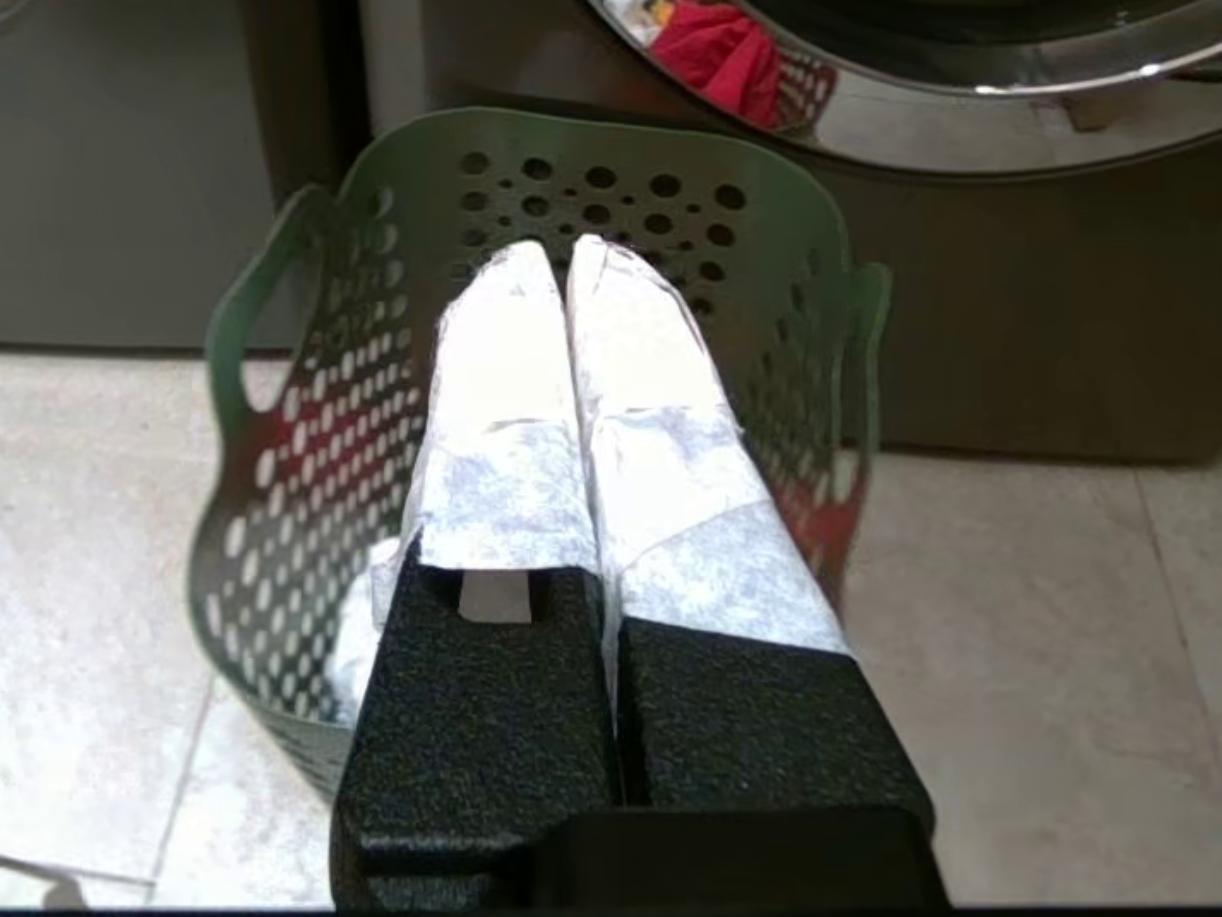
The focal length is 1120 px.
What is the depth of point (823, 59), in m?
0.594
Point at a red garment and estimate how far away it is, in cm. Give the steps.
Pixel: (713, 47)
Edges: (667, 20), (777, 87)
Apparent span = √((777 − 667)² + (87 − 20)²) = 129 px
Physical span ≈ 7.3 cm
Distance from the camera = focal length × physical span ÷ apparent span = 1120 × 7.3 ÷ 129 = 63.4 cm
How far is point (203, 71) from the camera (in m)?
0.711
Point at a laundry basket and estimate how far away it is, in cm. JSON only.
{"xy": [477, 180], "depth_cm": 69.8}
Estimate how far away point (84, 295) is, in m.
0.872
